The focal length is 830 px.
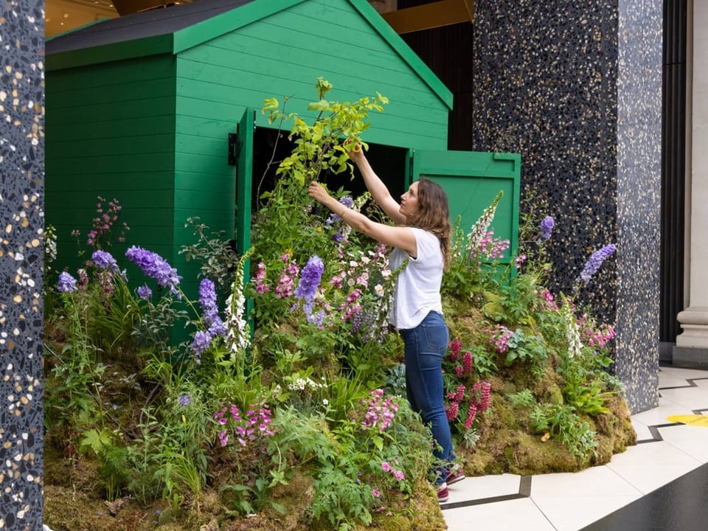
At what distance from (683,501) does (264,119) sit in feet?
10.9

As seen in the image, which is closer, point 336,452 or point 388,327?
point 336,452

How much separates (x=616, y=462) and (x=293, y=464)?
2.65 metres

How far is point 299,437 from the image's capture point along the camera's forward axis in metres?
3.79

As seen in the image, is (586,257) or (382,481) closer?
(382,481)

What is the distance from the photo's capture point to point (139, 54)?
4980mm

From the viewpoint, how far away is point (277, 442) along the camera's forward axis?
3.83 m

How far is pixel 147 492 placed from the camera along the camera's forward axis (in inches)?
151

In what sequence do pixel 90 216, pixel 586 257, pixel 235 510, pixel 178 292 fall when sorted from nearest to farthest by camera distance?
pixel 235 510 → pixel 178 292 → pixel 90 216 → pixel 586 257

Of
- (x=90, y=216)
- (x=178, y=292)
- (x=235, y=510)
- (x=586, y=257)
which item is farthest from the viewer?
(x=586, y=257)

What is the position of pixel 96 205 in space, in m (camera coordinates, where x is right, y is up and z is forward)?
(-1.66, 0.39, 5.37)

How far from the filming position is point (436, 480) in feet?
14.5

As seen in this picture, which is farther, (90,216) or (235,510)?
(90,216)

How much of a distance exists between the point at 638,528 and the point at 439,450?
1.06m

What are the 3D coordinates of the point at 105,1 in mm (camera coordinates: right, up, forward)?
(-2988, 3174, 10016)

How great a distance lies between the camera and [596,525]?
415 cm

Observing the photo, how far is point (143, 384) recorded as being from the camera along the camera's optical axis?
4.75 meters

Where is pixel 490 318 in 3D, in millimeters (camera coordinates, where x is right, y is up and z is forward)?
(964, -374, 5895)

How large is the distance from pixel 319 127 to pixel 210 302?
1.32 m

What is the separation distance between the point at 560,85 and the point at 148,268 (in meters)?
4.63

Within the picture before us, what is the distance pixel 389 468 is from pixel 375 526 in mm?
270

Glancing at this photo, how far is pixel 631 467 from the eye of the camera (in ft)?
17.7

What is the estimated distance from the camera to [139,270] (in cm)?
516
